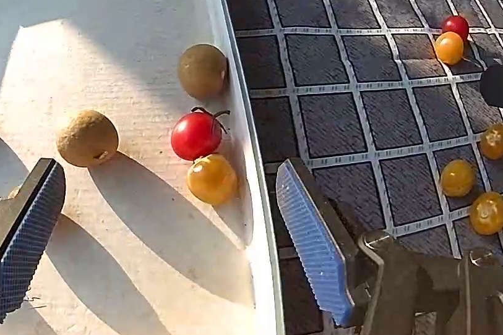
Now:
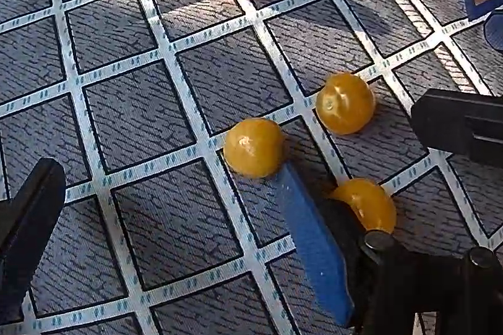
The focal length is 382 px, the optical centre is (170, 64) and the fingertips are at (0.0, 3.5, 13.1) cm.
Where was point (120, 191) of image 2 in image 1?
[384, 162]
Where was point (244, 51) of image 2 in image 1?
[445, 98]
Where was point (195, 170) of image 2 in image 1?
[422, 160]
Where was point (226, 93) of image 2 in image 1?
[437, 119]
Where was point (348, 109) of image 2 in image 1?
[499, 144]
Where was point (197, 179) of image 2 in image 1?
[423, 165]
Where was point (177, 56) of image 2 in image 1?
[413, 89]
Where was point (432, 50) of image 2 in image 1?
out of view
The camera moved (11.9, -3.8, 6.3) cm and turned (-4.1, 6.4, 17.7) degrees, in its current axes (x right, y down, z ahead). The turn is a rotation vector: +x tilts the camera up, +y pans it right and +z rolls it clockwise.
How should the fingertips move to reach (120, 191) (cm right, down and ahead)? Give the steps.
In image 1: (384, 162)
Lens distortion: too large to triangulate
Depth ~ 12.6 cm
Right of the camera ~ -1.7 cm
Down from the camera ~ 4.4 cm
From the fingertips = (right, down, depth) - fingertips = (-1.7, 4.4, 12.6) - (0.0, 3.5, 13.1) = (-1.7, 0.9, -0.5) cm
Is that point where the fingertips would close? yes
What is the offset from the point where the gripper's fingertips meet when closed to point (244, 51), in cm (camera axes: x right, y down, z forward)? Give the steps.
In image 1: (445, 98)
Lens distortion: too large to triangulate
Depth ~ 15.0 cm
Right of the camera = (x - centre x) * depth / focal length = (244 - 170) * 15.0 / 382 = 2.9 cm
Down from the camera = (y - centre y) * depth / focal length = (51 - 64) * 15.0 / 382 = -0.5 cm
From the fingertips = (right, down, depth) - fingertips = (2.9, -0.5, 15.0) - (0.0, 3.5, 13.1) = (2.9, -4.0, 1.9) cm
Is that point where the fingertips would close? no
